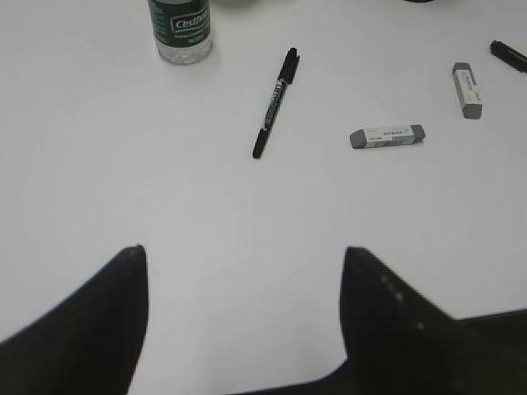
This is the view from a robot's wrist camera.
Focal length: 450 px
> how far do I still have to push forward to be even with the black pen at [291, 62]
[1] 0.37 m [2] 0.18 m
[1] 0.37 m
> Compared with the jaws, is the eraser at [470, 101] on the left or the right?
[1] left [2] right
[2] right
> Tell me how much farther the gripper must advance to line up with the eraser at [470, 101].
[1] 0.32 m [2] 0.55 m [3] 0.11 m [4] 0.19 m
[1] 0.32 m
> In this picture, the black pen at [291, 62] is left of the gripper or right?
[1] left [2] right
[2] right
